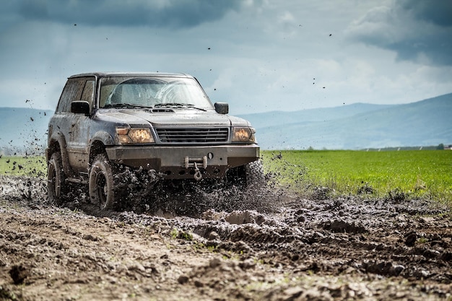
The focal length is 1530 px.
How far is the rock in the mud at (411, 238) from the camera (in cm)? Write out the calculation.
Endpoints: (414, 231), (408, 246)
Physical span ≈ 17.3 cm
Span in pixels = √((414 - 408)² + (246 - 231)²) = 16 px
Depth = focal length · physical span / span in pixels = 1530 · 17.3 / 16 = 1654.3 cm
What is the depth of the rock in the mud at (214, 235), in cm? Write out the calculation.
Endpoints: (207, 237), (220, 237)
Physical span ≈ 14.8 cm
Span in pixels = 220 - 207 = 13 px
Depth = focal length · physical span / span in pixels = 1530 · 14.8 / 13 = 1741.8 cm
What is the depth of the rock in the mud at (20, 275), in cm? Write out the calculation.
Endpoints: (25, 266), (13, 283)
Physical span ≈ 18.4 cm
Span in pixels = √((25 - 13)² + (283 - 266)²) = 21 px
Depth = focal length · physical span / span in pixels = 1530 · 18.4 / 21 = 1340.6 cm
